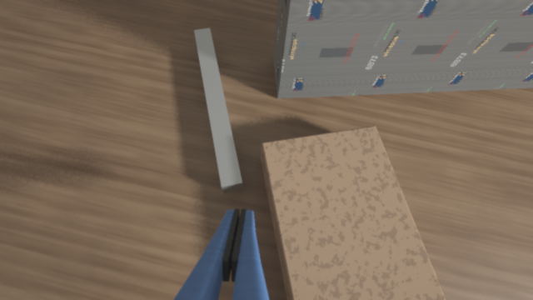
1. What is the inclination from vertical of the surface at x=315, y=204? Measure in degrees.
90
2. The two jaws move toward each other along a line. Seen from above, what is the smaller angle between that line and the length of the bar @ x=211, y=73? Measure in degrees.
75
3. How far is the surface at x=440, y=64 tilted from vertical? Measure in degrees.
0
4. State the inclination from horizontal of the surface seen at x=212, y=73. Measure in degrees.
0
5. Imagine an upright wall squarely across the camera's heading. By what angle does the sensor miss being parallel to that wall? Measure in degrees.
65
